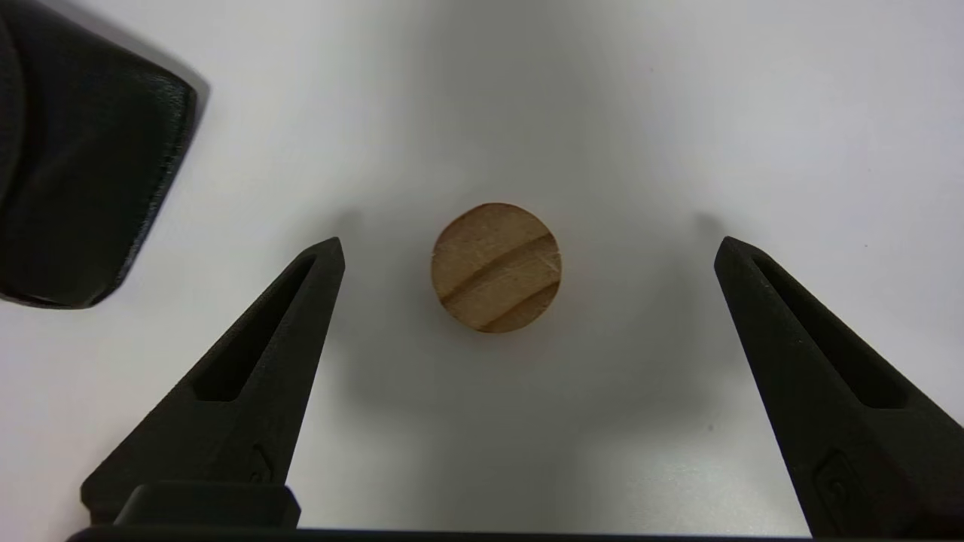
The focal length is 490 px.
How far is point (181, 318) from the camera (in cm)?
15.1
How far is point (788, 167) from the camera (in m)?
0.146
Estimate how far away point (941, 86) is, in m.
0.146
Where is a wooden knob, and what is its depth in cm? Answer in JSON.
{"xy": [497, 260], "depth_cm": 12.8}
